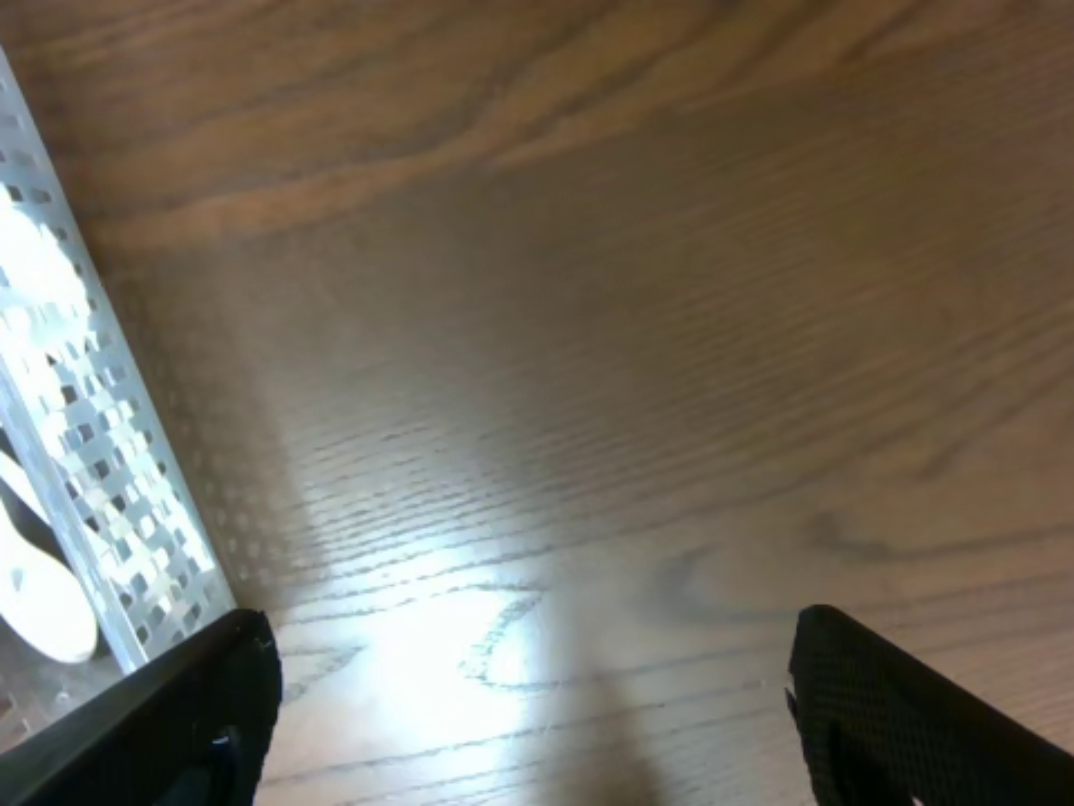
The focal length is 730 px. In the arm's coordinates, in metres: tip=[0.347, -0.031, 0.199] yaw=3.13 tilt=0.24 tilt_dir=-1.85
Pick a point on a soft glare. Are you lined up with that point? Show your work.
Soft glare: at (464, 639)
Spot straight below the gripper: (491, 384)
Offset right in the picture ≈ -0.014 m
Offset up in the picture ≈ -0.118 m
Picture right, in the arm's axes = (cos(yaw), sin(yaw)) = (cos(3.13), sin(3.13)) = (-1.000, 0.012)
Picture up, in the arm's axes = (-sin(yaw), cos(yaw)) = (-0.012, -1.000)
Move = offset right × picture right + offset up × picture up = -0.014 × (-1.000, 0.012) + (-0.118) × (-0.012, -1.000) = (0.015, 0.118) m
Goal = tip + move = (0.347, -0.031) + (0.015, 0.118) = (0.362, 0.087) m
Length of the move = √(0.015² + 0.118²) = 0.119 m
Lined up (within 0.02 m)? 0.119 ≥ 0.02, so no
